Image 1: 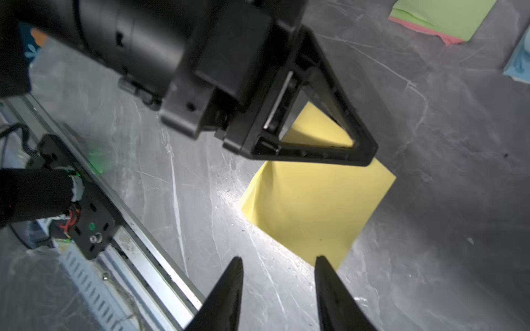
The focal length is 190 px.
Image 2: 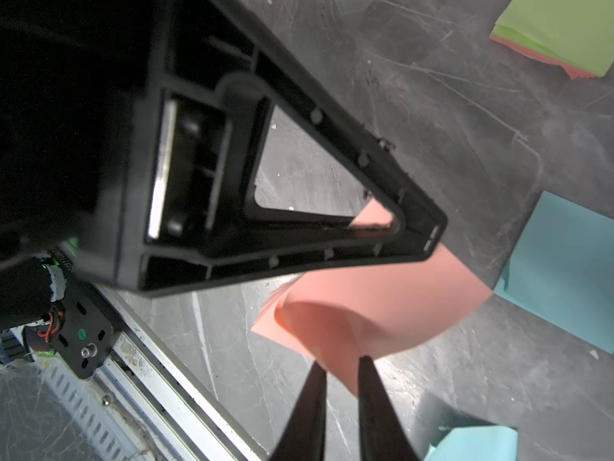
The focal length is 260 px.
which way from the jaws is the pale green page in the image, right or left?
right
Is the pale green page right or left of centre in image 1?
right
